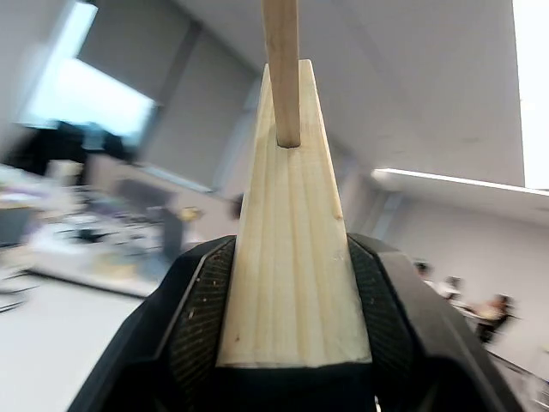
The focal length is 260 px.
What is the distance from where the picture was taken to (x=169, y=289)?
63 millimetres

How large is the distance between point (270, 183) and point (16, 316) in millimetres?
704

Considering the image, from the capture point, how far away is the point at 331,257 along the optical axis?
0.09 m

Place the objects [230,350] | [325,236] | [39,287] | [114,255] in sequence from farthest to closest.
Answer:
1. [114,255]
2. [39,287]
3. [325,236]
4. [230,350]

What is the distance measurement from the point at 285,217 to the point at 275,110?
50 millimetres

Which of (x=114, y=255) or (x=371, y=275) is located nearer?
(x=371, y=275)

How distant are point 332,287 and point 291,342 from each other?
0.02 meters

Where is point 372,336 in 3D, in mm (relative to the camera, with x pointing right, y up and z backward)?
(23, -29, -68)

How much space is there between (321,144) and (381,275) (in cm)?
7.7

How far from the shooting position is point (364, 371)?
0.07 m

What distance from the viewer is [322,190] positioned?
10.7 centimetres

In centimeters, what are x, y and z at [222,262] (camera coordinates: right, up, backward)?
(-1.9, -1.2, -8.1)

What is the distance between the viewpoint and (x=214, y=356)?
0.07 m

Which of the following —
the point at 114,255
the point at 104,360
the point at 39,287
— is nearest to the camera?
the point at 104,360

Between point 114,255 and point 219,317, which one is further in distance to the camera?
point 114,255

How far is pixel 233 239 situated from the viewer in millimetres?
93

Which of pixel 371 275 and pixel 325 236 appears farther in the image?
pixel 325 236

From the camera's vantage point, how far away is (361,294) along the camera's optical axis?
76 mm

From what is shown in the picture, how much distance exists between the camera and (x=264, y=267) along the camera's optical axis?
86 mm

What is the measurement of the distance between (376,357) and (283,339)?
0.95 inches

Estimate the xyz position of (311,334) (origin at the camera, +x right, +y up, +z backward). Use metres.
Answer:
(0.008, -0.031, -0.073)

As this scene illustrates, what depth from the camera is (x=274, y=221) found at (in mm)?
100
